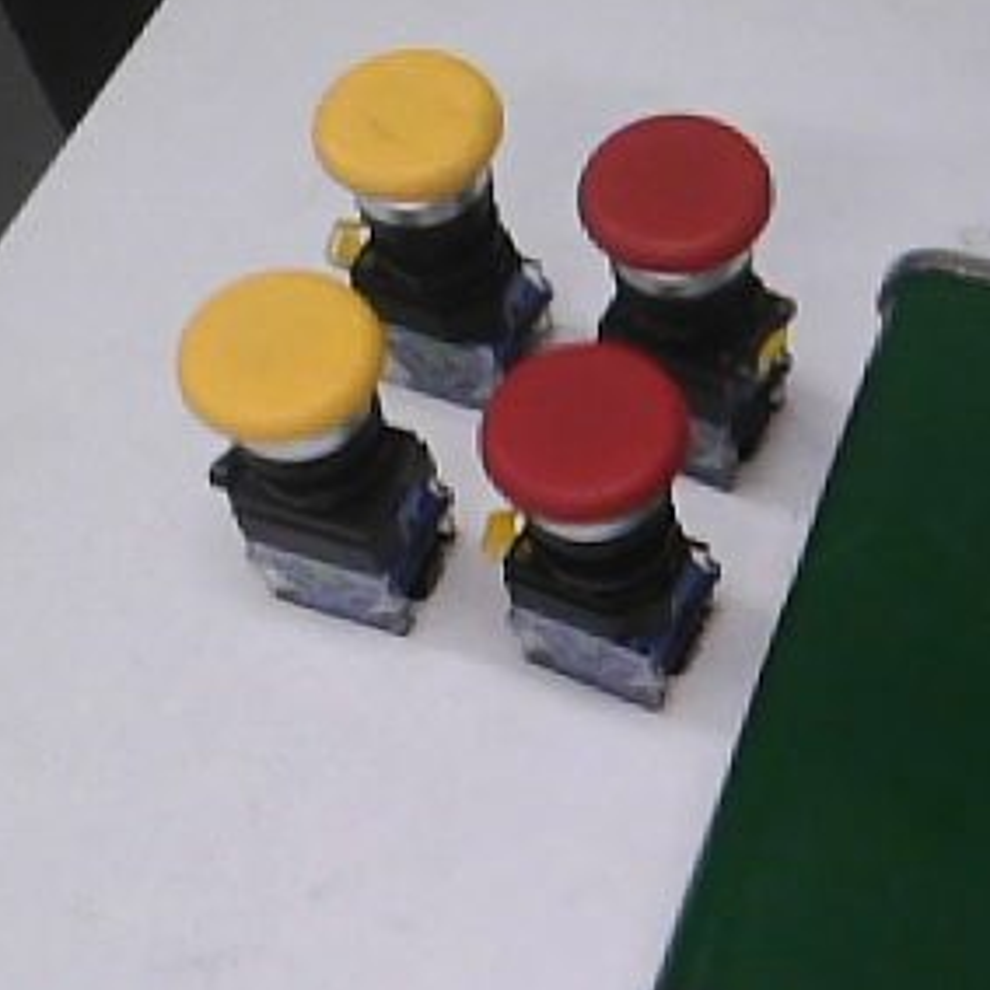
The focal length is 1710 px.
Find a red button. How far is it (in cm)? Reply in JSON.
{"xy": [676, 194], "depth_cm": 33.1}
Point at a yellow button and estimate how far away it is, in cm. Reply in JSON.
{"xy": [278, 365], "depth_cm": 31.5}
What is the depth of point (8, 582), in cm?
38.8
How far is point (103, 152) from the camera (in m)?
0.447
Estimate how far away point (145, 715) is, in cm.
37.1
